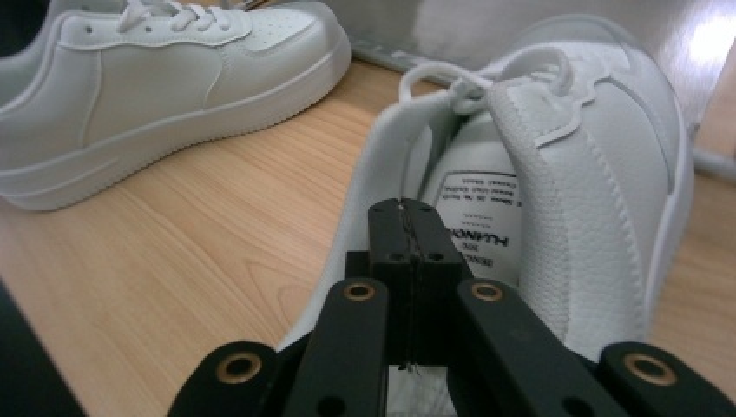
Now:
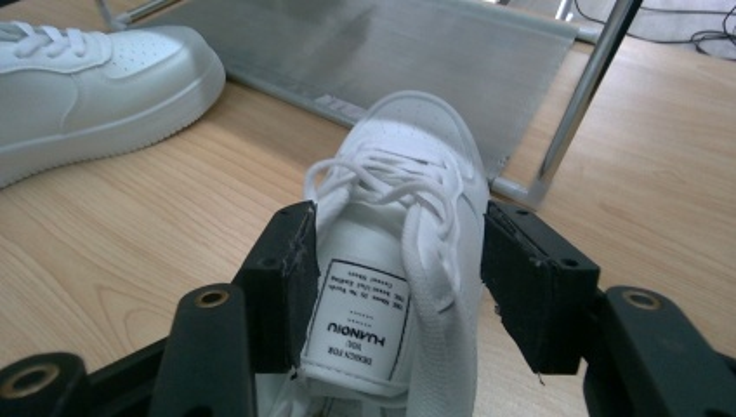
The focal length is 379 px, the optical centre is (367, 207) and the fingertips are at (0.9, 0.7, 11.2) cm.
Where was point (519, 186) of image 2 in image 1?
[724, 158]
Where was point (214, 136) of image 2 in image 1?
[343, 112]
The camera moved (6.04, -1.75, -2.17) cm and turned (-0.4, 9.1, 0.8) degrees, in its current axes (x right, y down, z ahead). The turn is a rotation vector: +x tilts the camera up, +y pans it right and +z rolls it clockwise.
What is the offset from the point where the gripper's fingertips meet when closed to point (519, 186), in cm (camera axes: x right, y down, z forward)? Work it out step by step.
Same point in image 1: (724, 158)
Lens distortion: small
Without the rotation = (724, 158) rotated by (0.4, -9.1, -0.8) degrees = (624, 157)
Shift in x = 624 − 519 = 105 px
Pixels from centre = 624 − 367 = 257 px
Depth = (focal length × move right − pixels from centre × move ahead) / shift = (379 × 6.04 − 257 × (-2.17)) / 105 = (2289.16 − (-557.69)) / 105 = 2846.85 / 105 = 27.1 cm
Right of the camera = (x − centre x) × depth / focal length = (519 − 367) × 27.1 / 379 = 10.9 cm
Down from the camera = (y − centre y) × depth / focal length = (186 − 207) × 27.1 / 379 = -1.5 cm
From the fingertips = (right, down, depth) − fingertips = (10.9, -1.5, 27.1) − (0.9, 0.7, 11.2) = (10.0, -2.2, 15.9) cm
Would closing now pinch that exact spot? no
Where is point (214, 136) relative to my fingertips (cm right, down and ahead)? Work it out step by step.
Same point in image 1: (343, 112)
Lens distortion: small
Without the rotation = (343, 112) rotated by (0.4, -9.1, -0.8) degrees = (280, 108)
Shift in x = 280 − 214 = 66 px
Pixels from centre = 280 − 367 = -87 px
Depth = (focal length × move right − pixels from centre × move ahead) / shift = (379 × 6.04 − (-87) × (-2.17)) / 66 = (2289.16 − 188.79) / 66 = 2100.37 / 66 = 31.8 cm
Right of the camera = (x − centre x) × depth / focal length = (214 − 367) × 31.8 / 379 = -12.8 cm
Down from the camera = (y − centre y) × depth / focal length = (136 − 207) × 31.8 / 379 = -6.0 cm
From the fingertips = (right, down, depth) − fingertips = (-12.8, -6.0, 31.8) − (0.9, 0.7, 11.2) = (-13.7, -6.7, 20.6) cm
Would closing now pinch that exact spot? no
